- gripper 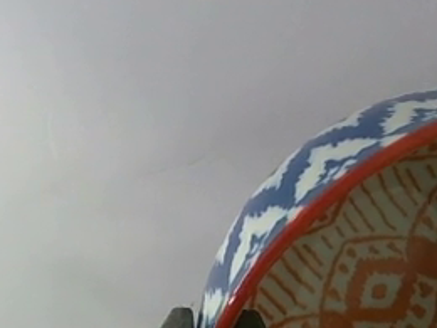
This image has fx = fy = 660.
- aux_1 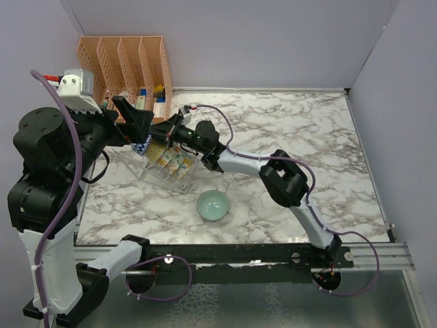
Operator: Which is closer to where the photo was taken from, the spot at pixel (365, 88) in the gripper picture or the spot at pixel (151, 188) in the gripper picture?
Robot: the spot at pixel (365, 88) in the gripper picture
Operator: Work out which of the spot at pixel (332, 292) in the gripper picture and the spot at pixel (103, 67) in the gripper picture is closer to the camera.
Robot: the spot at pixel (332, 292) in the gripper picture
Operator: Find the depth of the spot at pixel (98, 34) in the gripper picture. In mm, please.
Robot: 471 millimetres
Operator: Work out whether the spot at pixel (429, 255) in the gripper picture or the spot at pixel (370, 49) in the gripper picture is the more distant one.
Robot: the spot at pixel (370, 49) in the gripper picture
